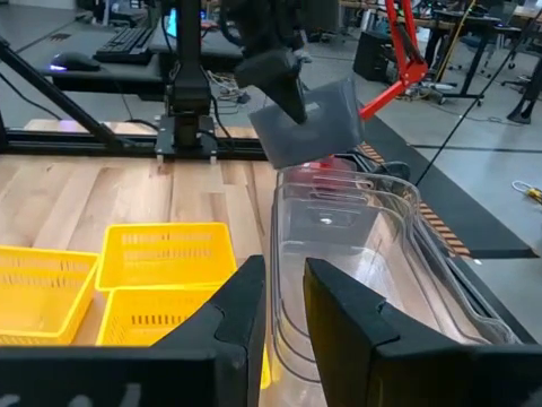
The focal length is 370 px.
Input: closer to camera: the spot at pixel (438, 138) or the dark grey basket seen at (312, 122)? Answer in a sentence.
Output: In this photo, of the spot at pixel (438, 138) and the dark grey basket seen at (312, 122), the one closer to the camera is the dark grey basket seen at (312, 122).
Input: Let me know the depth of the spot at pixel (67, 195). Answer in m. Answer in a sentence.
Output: The spot at pixel (67, 195) is at a depth of 0.59 meters.
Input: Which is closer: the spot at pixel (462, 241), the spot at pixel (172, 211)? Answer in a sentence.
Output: Between the spot at pixel (462, 241) and the spot at pixel (172, 211), the one more in the foreground is the spot at pixel (172, 211).
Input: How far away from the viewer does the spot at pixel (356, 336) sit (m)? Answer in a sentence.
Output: From the viewpoint of this photo, the spot at pixel (356, 336) is 0.06 meters away.
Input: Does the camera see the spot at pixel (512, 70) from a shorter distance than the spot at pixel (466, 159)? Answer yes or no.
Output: no
